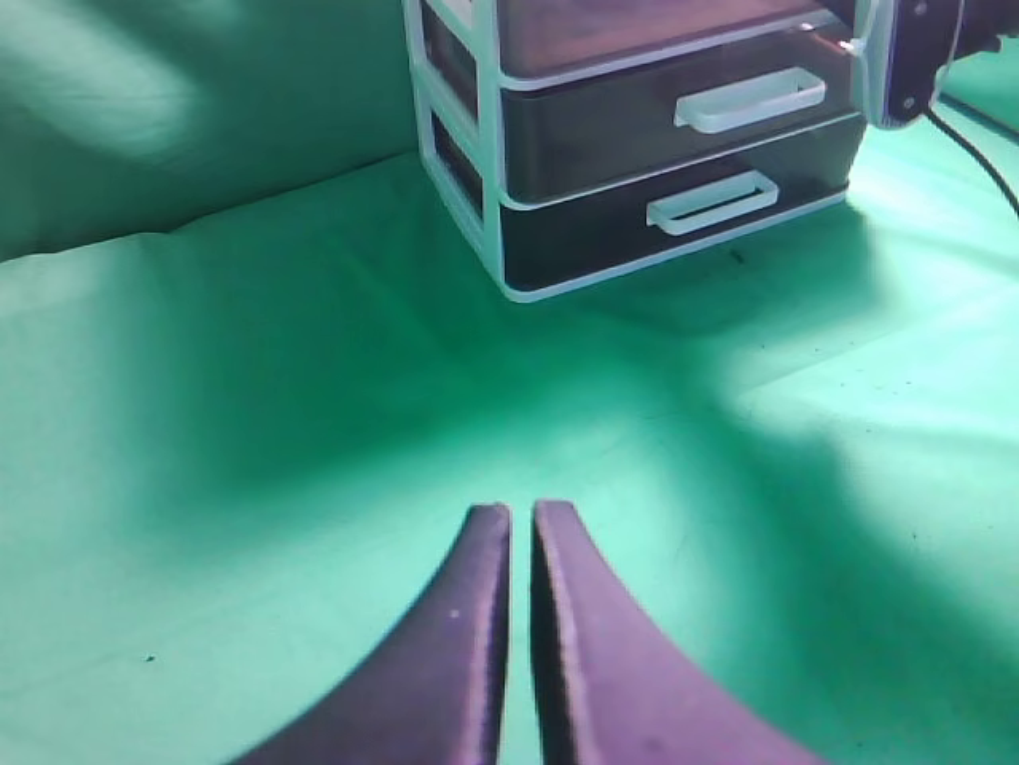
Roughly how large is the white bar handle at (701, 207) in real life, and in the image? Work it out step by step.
Real span: about 10.8 cm
Opposite edges: (649, 224), (775, 184)
Span in pixels = sqrt((775 - 649)^2 + (224 - 184)^2) = 132 px
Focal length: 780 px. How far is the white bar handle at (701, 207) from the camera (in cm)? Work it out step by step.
Depth = focal length * real span / span in pixels = 780 * 10.8 / 132 = 63.8 cm
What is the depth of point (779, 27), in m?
0.535
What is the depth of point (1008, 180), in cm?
72.4
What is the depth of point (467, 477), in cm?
52.3
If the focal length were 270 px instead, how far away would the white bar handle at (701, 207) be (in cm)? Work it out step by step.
Depth = focal length * real span / span in pixels = 270 * 10.8 / 132 = 22.1 cm
